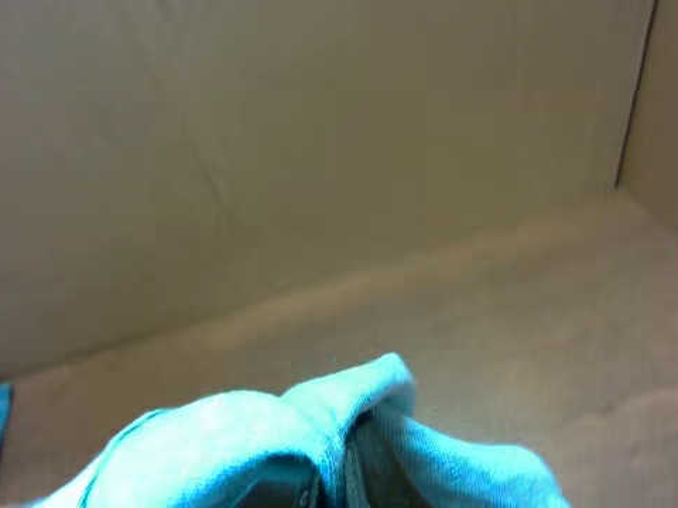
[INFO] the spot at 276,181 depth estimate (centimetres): 70.5
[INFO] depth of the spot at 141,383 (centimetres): 81.4
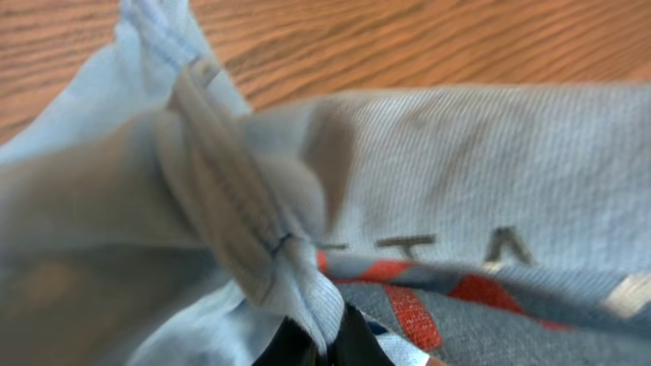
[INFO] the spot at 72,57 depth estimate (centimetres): 13.3
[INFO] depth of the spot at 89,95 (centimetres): 13.6
